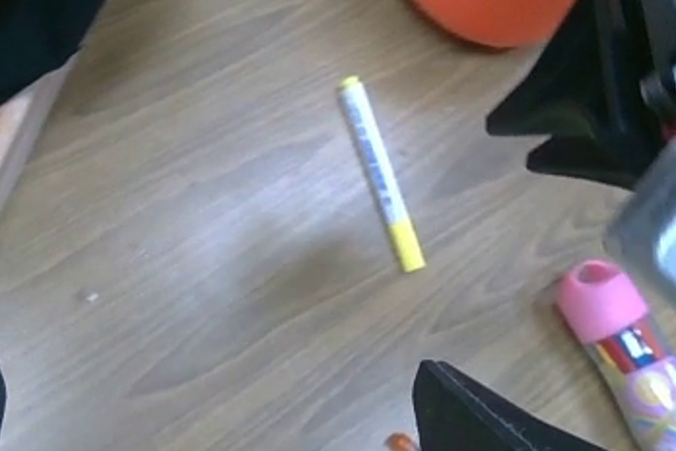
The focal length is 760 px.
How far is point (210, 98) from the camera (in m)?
0.443
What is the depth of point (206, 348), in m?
0.412
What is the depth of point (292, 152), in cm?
44.8
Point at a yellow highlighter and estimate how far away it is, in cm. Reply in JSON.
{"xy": [373, 156], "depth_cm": 45.4}
